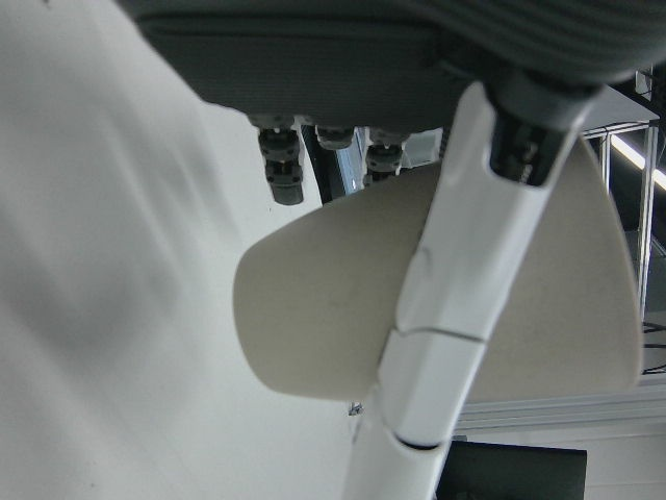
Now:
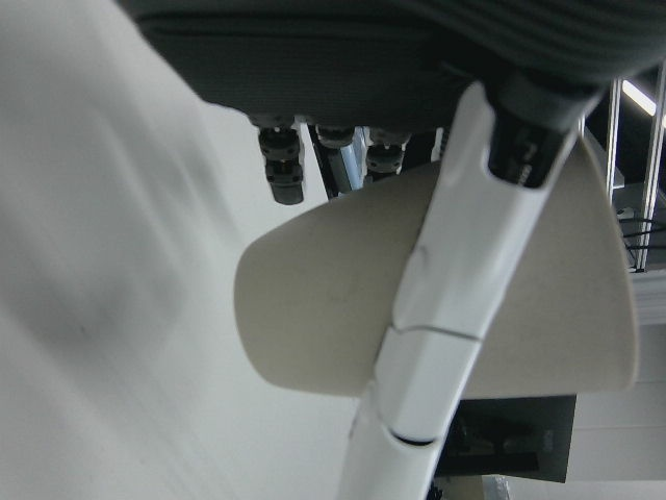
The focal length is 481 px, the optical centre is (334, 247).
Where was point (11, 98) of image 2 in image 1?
[156, 356]
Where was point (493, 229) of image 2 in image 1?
moved
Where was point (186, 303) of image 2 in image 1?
[259, 468]
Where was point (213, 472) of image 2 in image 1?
out of view
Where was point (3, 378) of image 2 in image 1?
out of view
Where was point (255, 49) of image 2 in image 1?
on the gripper
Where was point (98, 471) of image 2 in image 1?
out of view
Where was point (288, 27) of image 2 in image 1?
on the gripper
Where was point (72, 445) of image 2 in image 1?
out of view
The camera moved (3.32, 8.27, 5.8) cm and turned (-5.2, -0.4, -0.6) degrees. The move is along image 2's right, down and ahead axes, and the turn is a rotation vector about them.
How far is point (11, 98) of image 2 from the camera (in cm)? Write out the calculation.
Same point in image 1: (156, 356)
Lens distortion: small
Corrected for the turn = (156, 356) rotated by (5.2, 0.4, 0.6) degrees = (162, 309)
Shift in y = 309 - 98 = 211 px
Pixels from centre = 309 - 247 = 62 px
Depth = (focal length · move down - pixels from centre · move ahead) / shift = (481 · 8.27 - 62 · 5.8) / 211 = (3977.87 - 359.6) / 211 = 3618.27 / 211 = 17.1 cm
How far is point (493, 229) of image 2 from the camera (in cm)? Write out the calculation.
Same point in image 1: it moved, so can't triangulate
Depth by eye ≈ 7.8 cm
